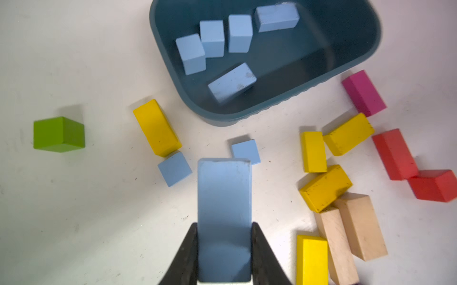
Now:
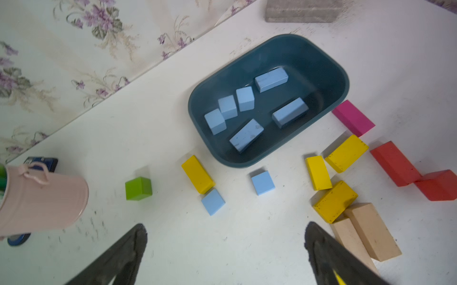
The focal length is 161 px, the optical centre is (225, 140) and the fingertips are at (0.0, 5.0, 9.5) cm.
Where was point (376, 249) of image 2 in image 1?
[363, 247]
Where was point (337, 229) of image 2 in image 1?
[323, 219]
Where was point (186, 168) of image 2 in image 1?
[140, 117]
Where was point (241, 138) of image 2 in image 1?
[225, 85]
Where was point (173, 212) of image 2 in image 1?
[115, 176]
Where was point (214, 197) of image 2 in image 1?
[177, 163]
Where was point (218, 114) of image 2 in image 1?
[196, 42]
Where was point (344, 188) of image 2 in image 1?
[340, 175]
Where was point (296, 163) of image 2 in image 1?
[289, 137]
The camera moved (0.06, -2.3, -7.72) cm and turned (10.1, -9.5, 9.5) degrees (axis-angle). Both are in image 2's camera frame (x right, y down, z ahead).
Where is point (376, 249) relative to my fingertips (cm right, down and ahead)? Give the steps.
Match in image 1: (363, 247)
Lens distortion: small
Corrected for the turn = (363, 247) rotated by (-10.1, 9.5, -9.5) degrees = (474, 286)
Parallax in x = 474 - 376 = 98 px
Pixels from centre = 474 - 225 = 249 px
Depth = (focal length * move right - pixels from centre * move ahead) / parallax = (161 * 0.06 - 249 * (-7.72)) / 98 = (9.66 - (-1922.28)) / 98 = 1931.94 / 98 = 19.7 cm
Right of the camera ~ 18.5 cm
Down from the camera ~ 12.6 cm
From the fingertips = (right, down, depth) - fingertips = (18.5, 12.6, 19.7) - (0.0, 5.0, 9.5) = (18.5, 7.6, 10.2) cm
Would closing now pinch that exact spot? no
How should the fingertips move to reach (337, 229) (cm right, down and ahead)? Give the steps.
Match in image 1: (323, 219)
Lens distortion: small
Corrected for the turn = (323, 219) rotated by (-10.1, 9.5, -9.5) degrees = (397, 248)
Parallax in x = 397 - 337 = 60 px
Pixels from centre = 397 - 225 = 172 px
Depth = (focal length * move right - pixels from centre * move ahead) / parallax = (161 * 0.06 - 172 * (-7.72)) / 60 = (9.66 - (-1327.84)) / 60 = 1337.5 / 60 = 22.3 cm
Right of the camera ~ 15.6 cm
Down from the camera ~ 11.6 cm
From the fingertips = (right, down, depth) - fingertips = (15.6, 11.6, 22.3) - (0.0, 5.0, 9.5) = (15.6, 6.6, 12.8) cm
Would closing now pinch that exact spot? no
